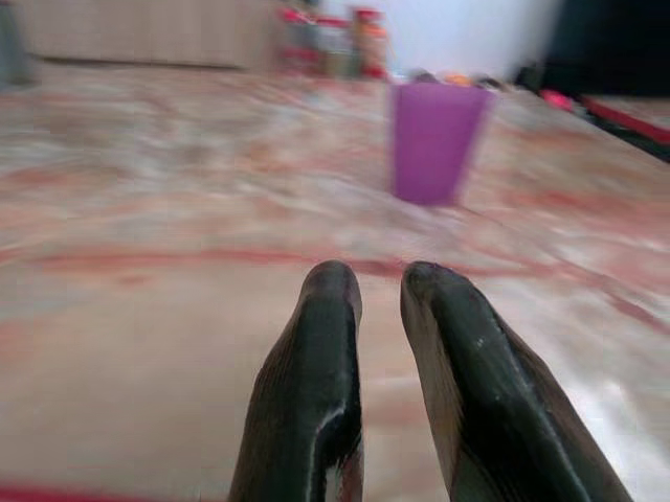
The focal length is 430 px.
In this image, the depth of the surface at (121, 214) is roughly 25.0 cm.
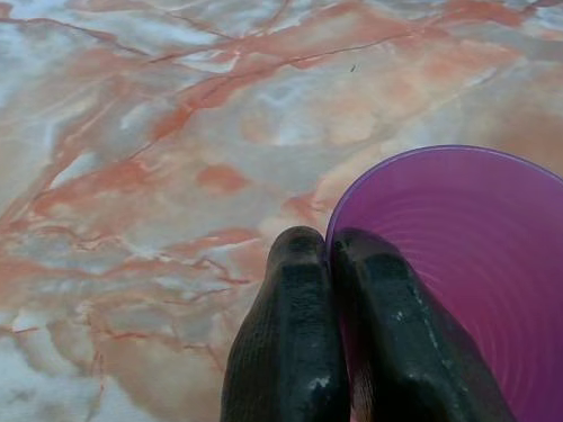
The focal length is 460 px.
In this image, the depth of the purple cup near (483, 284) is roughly 13.7 cm.
